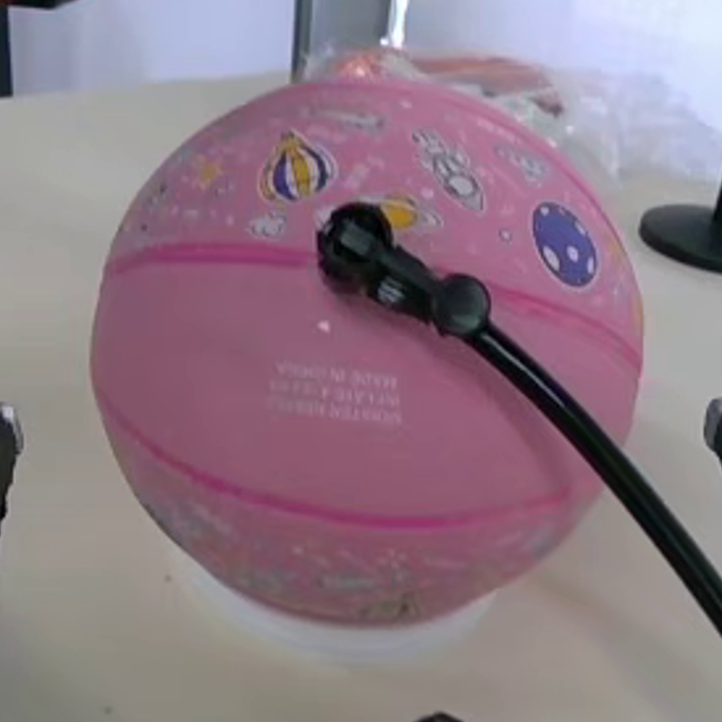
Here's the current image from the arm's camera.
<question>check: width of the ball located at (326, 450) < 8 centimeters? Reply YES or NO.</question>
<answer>NO</answer>
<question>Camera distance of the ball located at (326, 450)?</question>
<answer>Somewhere near 0.266 meters.</answer>
